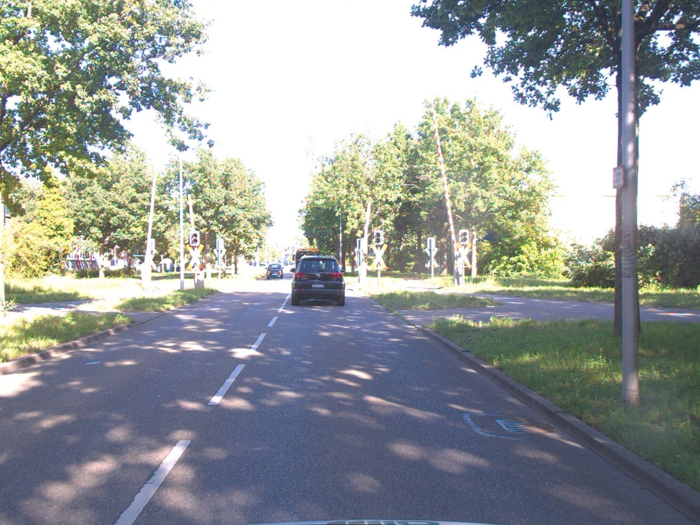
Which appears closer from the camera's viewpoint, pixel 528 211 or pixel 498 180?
pixel 498 180

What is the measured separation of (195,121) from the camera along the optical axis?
18393 millimetres

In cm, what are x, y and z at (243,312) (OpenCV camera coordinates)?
(-323, 142, 2126)

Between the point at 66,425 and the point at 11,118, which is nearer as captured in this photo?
the point at 66,425

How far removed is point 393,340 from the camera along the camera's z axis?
13958 millimetres

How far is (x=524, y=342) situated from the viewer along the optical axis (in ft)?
38.5

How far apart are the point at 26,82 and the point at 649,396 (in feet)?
43.6

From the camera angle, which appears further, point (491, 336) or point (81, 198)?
point (81, 198)

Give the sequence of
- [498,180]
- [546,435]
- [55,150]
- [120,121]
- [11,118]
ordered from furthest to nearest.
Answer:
[498,180]
[120,121]
[11,118]
[55,150]
[546,435]

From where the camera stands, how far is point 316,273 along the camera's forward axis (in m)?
23.3

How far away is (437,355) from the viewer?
11.8 metres

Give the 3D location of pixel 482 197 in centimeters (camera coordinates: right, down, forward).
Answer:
(962, -453, 5140)

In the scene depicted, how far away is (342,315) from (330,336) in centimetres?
554

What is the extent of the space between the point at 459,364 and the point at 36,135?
12549 millimetres

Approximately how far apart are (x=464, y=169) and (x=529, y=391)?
155 ft

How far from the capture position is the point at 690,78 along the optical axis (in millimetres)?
12655

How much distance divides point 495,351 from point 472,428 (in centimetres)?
424

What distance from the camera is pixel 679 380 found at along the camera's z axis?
7872 mm

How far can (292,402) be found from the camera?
7.84 meters

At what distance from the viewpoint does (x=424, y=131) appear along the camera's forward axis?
201 feet

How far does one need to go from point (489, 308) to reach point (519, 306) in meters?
1.17

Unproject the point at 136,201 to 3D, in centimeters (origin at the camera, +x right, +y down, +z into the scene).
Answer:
(-1711, -465, 5658)

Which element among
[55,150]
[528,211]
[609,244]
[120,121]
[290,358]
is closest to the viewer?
[290,358]
